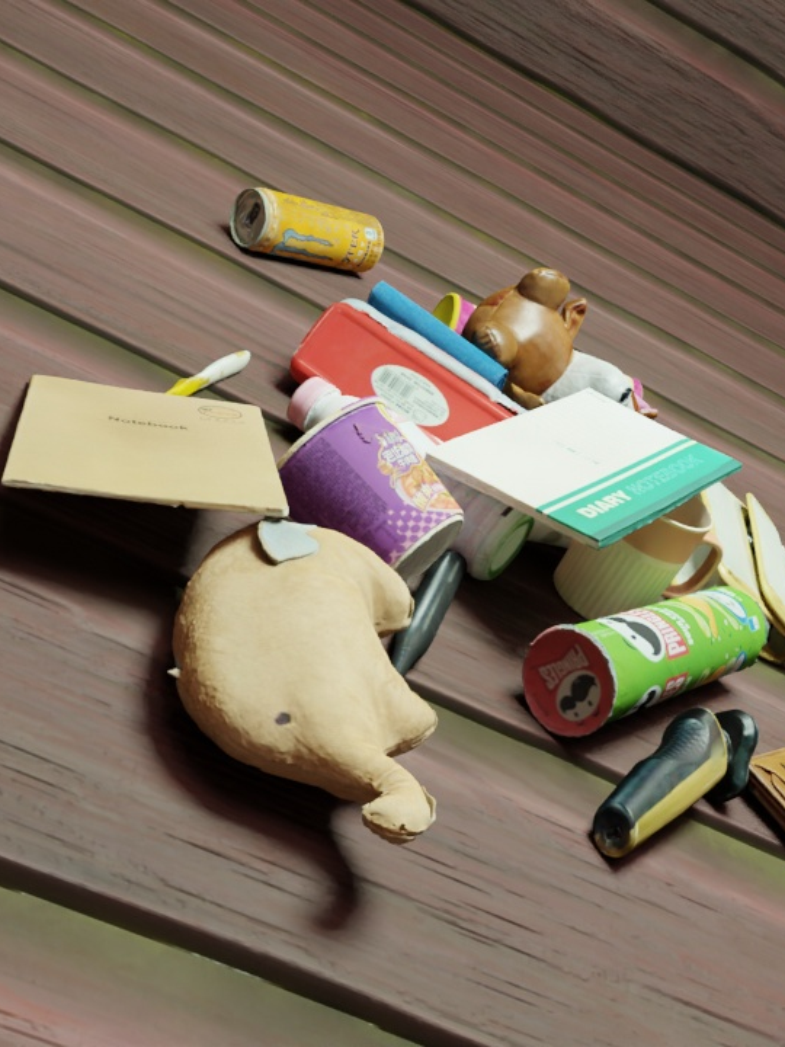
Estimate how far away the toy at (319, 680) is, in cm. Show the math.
Edges: (372, 550), (374, 832)
True size across the line of sight ≈ 14.7 cm
Size in the image = √((374 - 372)² + (832 - 550)²) = 282 px
Focal length ≈ 1330 px
Distance from the camera = focal length · true size / size in the image = 1330 · 14.7 / 282 = 69.3 cm
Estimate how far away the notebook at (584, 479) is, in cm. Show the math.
Edges: (429, 453), (739, 467)
True size across the line of sight ≈ 22.7 cm
Size in the image = √((739 - 429)² + (467 - 453)²) = 310 px
Distance from the camera = focal length · true size / size in the image = 1330 · 22.7 / 310 = 97.4 cm
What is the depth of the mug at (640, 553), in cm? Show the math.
Edges: (557, 592), (714, 531)
True size across the line of sight ≈ 12.9 cm
Size in the image = √((714 - 557)² + (592 - 531)²) = 168 px
Distance from the camera = focal length · true size / size in the image = 1330 · 12.9 / 168 = 102.1 cm
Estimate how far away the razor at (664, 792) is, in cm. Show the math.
Edges: (591, 822), (758, 731)
True size across the line of sight ≈ 12.0 cm
Size in the image = √((758 - 591)² + (822 - 731)²) = 190 px
Distance from the camera = focal length · true size / size in the image = 1330 · 12.0 / 190 = 84.0 cm
